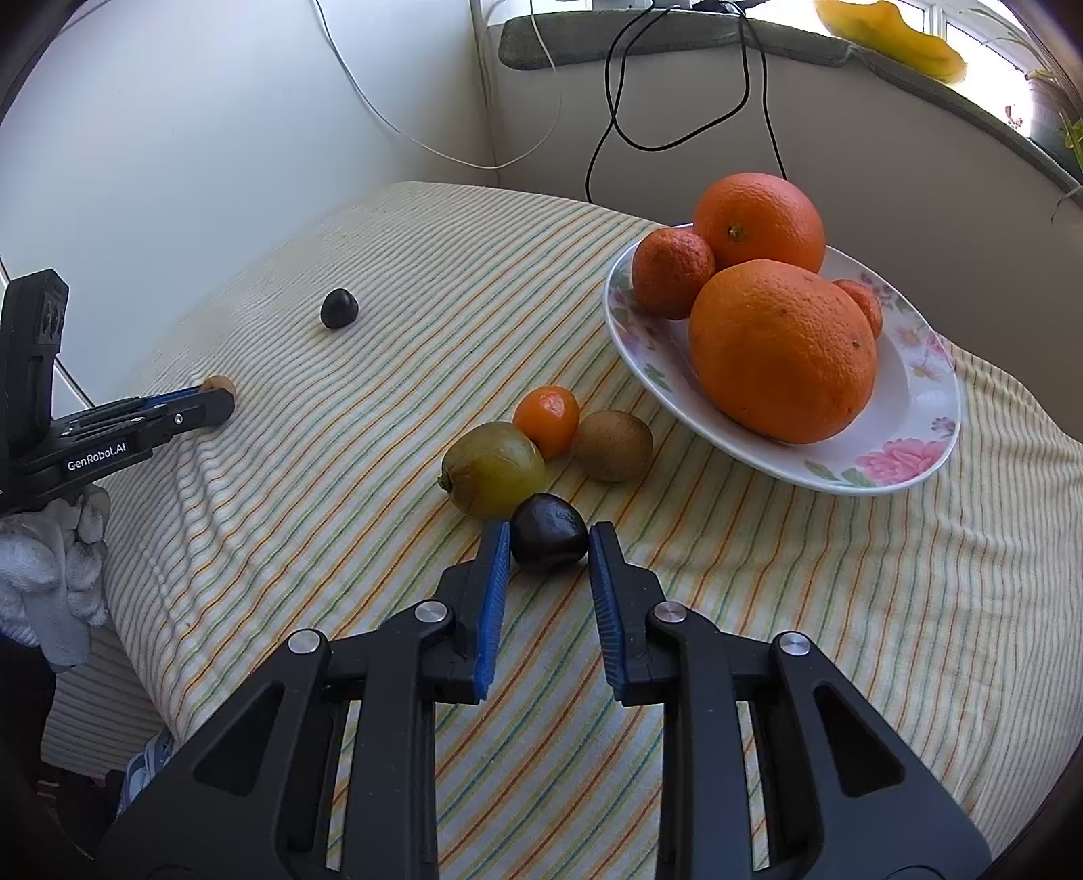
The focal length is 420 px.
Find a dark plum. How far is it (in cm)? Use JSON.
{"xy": [547, 532], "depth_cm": 11.7}
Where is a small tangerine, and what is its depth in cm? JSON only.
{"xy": [547, 418], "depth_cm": 14.6}
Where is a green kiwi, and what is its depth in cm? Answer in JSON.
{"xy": [495, 469], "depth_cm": 12.6}
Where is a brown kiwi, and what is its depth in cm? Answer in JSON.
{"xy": [614, 444], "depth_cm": 13.5}
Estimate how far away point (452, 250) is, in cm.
27.0
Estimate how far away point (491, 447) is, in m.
0.128
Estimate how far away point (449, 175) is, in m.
0.474
